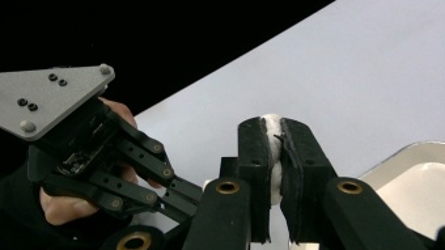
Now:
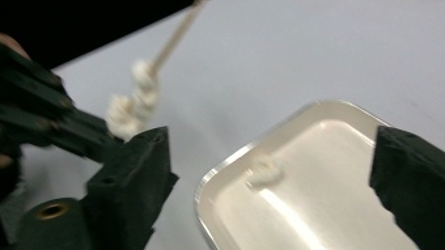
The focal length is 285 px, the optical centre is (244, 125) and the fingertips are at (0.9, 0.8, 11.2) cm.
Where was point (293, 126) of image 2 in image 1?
[390, 167]
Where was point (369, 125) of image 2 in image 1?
out of view
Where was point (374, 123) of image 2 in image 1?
out of view
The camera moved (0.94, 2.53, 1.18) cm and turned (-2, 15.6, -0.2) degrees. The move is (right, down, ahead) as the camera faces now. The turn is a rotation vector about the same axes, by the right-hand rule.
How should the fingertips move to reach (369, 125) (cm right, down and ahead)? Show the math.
Match in image 1: out of view, so can't triangulate
Depth ≈ 21.9 cm
Right of the camera = (x − centre x) × depth / focal length = (369 − 244) × 21.9 / 285 = 9.6 cm
Down from the camera = (y − centre y) × depth / focal length = (125 − 125) × 21.9 / 285 = 0.0 cm
From the fingertips = (right, down, depth) − fingertips = (9.6, 0.0, 21.9) − (0.9, 0.8, 11.2) = (8.7, -0.8, 10.7) cm
If I closed now, would that point be between the fingertips? no
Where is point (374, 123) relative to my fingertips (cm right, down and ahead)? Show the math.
Match in image 1: out of view, so can't triangulate
Depth ≈ 21.5 cm
Right of the camera = (x − centre x) × depth / focal length = (374 − 244) × 21.5 / 285 = 9.8 cm
Down from the camera = (y − centre y) × depth / focal length = (123 − 125) × 21.5 / 285 = -0.2 cm
From the fingertips = (right, down, depth) − fingertips = (9.8, -0.2, 21.5) − (0.9, 0.8, 11.2) = (8.9, -1.0, 10.3) cm
If I closed now, would that point be between the fingertips? no
